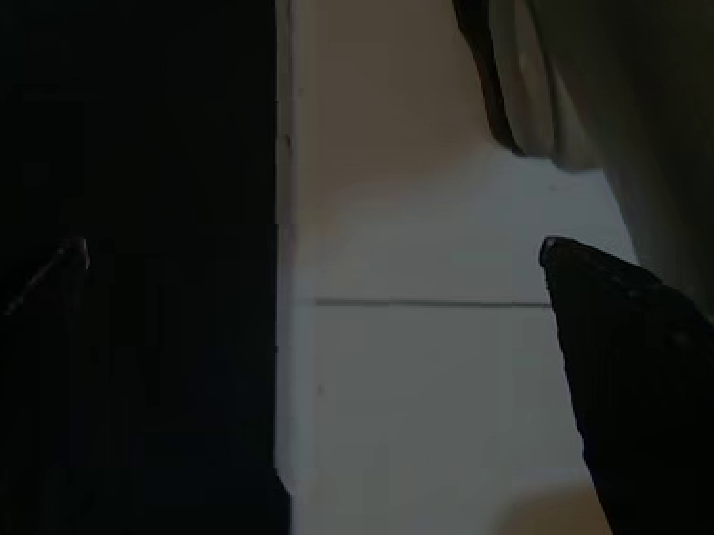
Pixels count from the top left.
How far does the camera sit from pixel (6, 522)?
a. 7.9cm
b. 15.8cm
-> a
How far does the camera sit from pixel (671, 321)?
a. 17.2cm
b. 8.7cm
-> b
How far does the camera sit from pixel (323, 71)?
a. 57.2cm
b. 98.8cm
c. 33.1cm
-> a
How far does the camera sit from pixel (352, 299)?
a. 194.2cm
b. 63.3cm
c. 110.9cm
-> b
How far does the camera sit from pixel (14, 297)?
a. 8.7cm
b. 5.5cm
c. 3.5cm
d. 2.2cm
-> a
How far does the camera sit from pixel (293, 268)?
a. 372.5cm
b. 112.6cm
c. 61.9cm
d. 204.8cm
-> c
